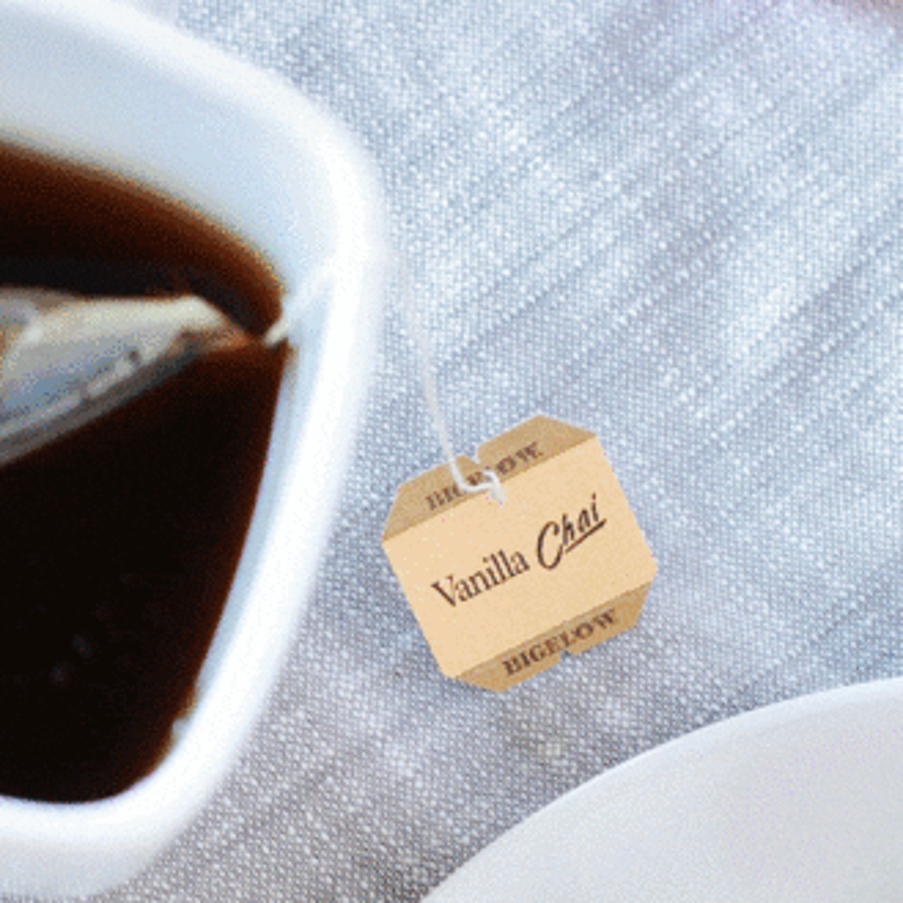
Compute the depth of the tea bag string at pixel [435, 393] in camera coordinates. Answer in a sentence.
The estimated depth of the tea bag string at pixel [435, 393] from the camera is 34.4 cm.
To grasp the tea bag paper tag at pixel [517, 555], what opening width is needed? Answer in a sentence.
Measured across, the tea bag paper tag at pixel [517, 555] comes to 2.6 cm.
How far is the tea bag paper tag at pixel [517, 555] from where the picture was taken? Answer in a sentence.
The tea bag paper tag at pixel [517, 555] has a depth from the camera of 33.2 cm.
